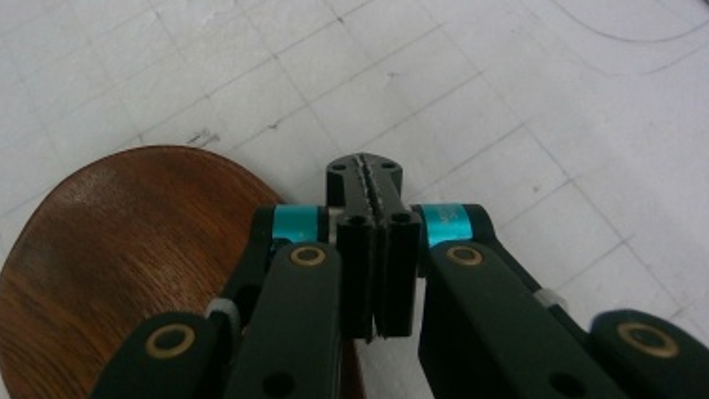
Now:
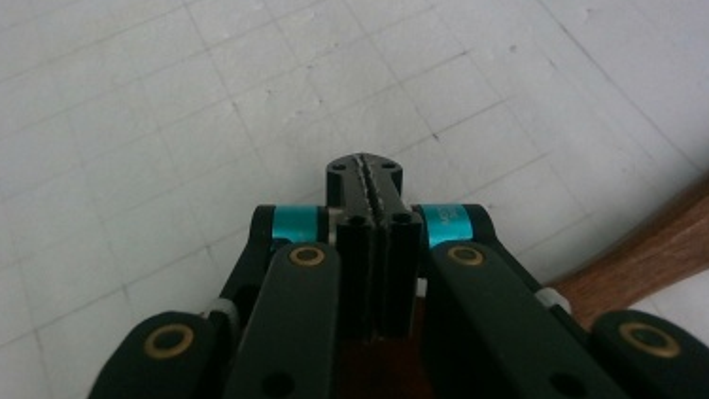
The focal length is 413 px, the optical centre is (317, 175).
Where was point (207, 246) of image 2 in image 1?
[139, 136]
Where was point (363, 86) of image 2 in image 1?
out of view
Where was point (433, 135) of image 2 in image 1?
[339, 18]
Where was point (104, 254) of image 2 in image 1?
[49, 153]
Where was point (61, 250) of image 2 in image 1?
[9, 154]
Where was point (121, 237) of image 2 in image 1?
[63, 137]
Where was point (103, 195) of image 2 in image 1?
[43, 104]
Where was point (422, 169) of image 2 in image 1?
[329, 49]
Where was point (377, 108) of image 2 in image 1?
[286, 1]
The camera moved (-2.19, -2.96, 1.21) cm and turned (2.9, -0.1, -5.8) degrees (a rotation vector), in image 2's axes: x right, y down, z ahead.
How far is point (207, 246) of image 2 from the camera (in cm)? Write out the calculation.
Match in image 1: (139, 136)
Lens distortion: small
Without the rotation = (139, 136) rotated by (-2.9, 0.1, 5.8) degrees = (144, 139)
Shift in y = 139 - 246 = -107 px
Pixels from centre = 139 - 175 = -36 px
Depth = (focal length × move down - pixels from centre × move ahead) / shift = (413 × (-2.96) - (-36) × 1.21) / (-107) = (-1222.48 - (-43.56)) / (-107) = -1178.92 / (-107) = 11.0 cm
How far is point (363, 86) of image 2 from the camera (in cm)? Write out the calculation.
Match in image 1: out of view, so can't triangulate
Depth by eye ≈ 12.4 cm
